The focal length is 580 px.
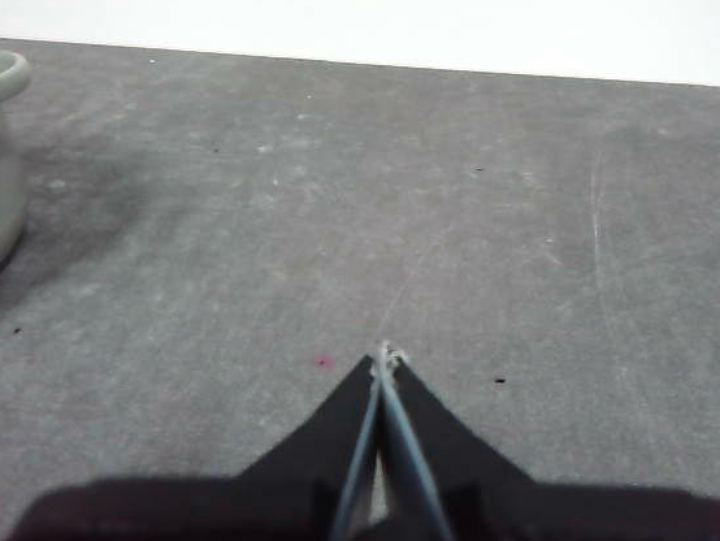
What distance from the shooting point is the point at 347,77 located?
686 mm

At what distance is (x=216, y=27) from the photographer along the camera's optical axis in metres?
0.73

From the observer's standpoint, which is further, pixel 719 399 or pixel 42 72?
pixel 42 72

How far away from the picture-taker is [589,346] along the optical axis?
1.031 ft

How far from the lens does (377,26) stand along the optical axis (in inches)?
27.90

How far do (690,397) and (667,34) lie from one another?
21.77 inches

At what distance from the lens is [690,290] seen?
358 mm

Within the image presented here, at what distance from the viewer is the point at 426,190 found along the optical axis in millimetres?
459

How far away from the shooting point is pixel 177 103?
596 mm

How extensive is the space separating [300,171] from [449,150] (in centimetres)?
13.8

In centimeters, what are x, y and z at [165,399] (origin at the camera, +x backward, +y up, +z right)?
(-27.9, -6.0, -9.0)

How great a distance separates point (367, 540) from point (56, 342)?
0.26 meters

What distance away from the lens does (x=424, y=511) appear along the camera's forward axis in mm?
82

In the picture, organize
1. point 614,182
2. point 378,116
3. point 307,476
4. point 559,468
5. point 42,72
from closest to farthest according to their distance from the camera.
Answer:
1. point 307,476
2. point 559,468
3. point 614,182
4. point 378,116
5. point 42,72

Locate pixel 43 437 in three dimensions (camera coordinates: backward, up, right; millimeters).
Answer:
(-260, -71, -135)

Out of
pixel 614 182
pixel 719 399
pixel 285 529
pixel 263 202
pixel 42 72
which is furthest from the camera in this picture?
pixel 42 72

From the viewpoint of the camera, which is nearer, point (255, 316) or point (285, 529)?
point (285, 529)

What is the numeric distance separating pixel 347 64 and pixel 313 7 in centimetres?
7.6

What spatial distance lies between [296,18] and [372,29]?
9.3cm

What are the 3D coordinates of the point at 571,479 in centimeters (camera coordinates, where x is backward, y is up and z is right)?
(-24.7, -8.8, 8.9)

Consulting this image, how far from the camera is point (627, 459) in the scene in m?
0.26

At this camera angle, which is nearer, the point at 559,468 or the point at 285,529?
the point at 285,529

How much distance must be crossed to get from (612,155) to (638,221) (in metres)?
0.12
